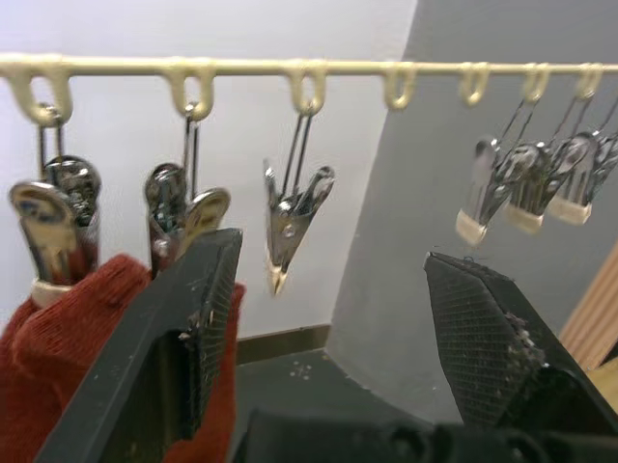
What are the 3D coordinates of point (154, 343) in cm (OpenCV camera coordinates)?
(-2.5, 1.8, 6.1)

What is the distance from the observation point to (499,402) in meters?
0.069

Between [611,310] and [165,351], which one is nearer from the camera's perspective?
[165,351]

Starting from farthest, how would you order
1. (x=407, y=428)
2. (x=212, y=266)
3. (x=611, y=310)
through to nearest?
(x=611, y=310), (x=212, y=266), (x=407, y=428)

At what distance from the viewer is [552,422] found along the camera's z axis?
0.205 ft

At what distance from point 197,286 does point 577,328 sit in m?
0.502

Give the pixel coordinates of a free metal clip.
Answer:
[294,208]

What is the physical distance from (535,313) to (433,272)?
3.3 cm

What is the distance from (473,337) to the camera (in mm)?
78

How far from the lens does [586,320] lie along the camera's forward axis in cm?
43.9

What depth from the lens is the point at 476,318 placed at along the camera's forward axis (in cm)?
7.8

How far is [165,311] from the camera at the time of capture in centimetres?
6.5

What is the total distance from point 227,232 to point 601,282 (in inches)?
19.59

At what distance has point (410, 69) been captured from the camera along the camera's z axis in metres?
0.182

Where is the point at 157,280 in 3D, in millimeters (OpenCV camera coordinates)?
(-30, 10, 74)

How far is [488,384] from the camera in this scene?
0.072 m

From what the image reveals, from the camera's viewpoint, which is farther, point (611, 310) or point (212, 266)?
point (611, 310)
